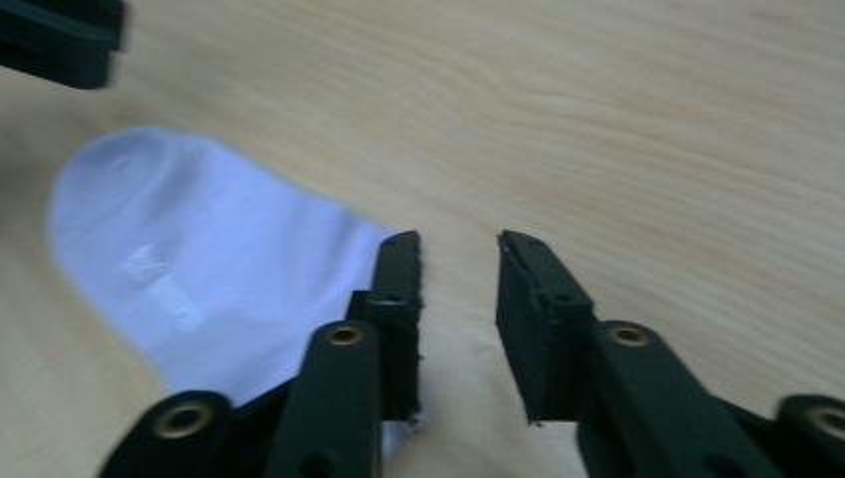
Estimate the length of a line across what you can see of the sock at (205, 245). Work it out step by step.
Real size: about 9.0 cm
Edge pixels: (147, 358), (249, 161)
Size in pixels = sqrt((249 - 147)^2 + (358 - 161)^2) = 222 px
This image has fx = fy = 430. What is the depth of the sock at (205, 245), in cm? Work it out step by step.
Depth = focal length * real size / size in pixels = 430 * 9.0 / 222 = 17.4 cm
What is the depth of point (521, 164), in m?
0.180
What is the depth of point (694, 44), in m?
0.207
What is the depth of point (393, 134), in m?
0.198
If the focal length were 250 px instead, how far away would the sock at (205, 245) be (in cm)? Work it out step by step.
Depth = focal length * real size / size in pixels = 250 * 9.0 / 222 = 10.1 cm
